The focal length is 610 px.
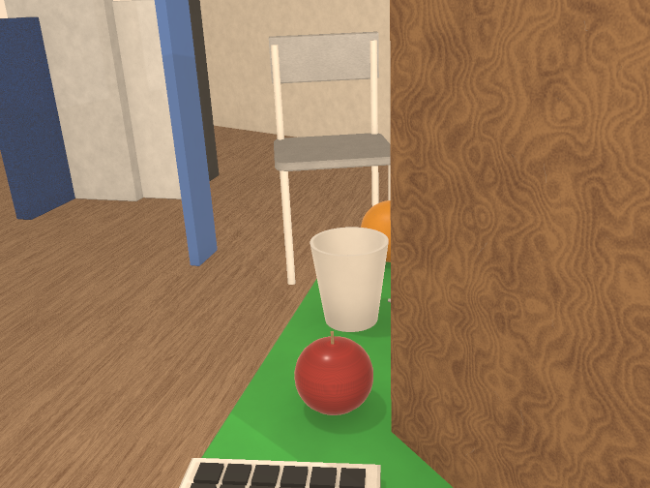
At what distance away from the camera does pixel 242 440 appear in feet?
1.503

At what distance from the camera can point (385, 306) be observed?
0.644 m

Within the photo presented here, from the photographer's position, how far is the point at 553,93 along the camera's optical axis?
0.266m

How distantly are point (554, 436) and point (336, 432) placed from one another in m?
0.189

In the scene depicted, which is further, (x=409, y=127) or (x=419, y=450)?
(x=419, y=450)

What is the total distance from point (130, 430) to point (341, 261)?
1180mm

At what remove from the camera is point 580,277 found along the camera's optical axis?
0.906ft

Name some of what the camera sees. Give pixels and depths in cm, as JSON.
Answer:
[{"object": "cup", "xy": [350, 275], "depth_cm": 56.6}]

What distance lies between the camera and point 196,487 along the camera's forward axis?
0.392m

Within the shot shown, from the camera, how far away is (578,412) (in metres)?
0.295

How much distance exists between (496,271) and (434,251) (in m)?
0.050

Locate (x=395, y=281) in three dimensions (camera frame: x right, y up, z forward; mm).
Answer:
(47, -25, 408)

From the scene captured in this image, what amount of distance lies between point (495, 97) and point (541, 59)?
0.032m

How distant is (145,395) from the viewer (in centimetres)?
166.5

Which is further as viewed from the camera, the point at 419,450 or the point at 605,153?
the point at 419,450

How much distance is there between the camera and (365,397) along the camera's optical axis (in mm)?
468

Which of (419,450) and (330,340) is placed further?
(330,340)

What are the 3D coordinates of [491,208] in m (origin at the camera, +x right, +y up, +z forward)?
(0.086, 0.018, 0.315)
